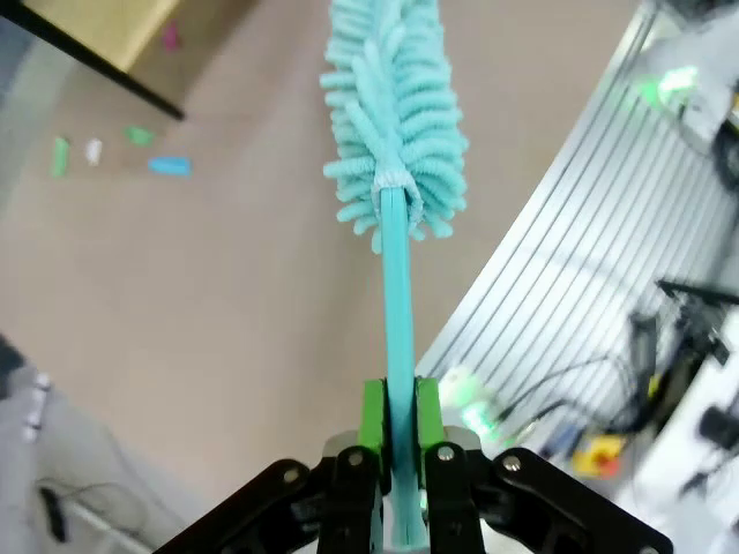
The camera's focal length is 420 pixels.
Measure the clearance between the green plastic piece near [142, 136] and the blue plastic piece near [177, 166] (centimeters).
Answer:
Approximately 2 cm.
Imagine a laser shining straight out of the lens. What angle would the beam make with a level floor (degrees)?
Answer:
Approximately 81°.
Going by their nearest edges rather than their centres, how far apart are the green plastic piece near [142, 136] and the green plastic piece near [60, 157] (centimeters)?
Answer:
Approximately 9 cm.
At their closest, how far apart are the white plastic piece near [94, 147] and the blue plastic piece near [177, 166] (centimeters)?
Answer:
Approximately 7 cm.
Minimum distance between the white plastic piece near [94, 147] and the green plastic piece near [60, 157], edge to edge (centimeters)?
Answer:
Approximately 3 cm.
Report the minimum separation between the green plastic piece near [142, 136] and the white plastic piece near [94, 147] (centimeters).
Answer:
Approximately 4 cm.
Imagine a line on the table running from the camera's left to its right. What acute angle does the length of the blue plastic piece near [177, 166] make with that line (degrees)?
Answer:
Approximately 5°.
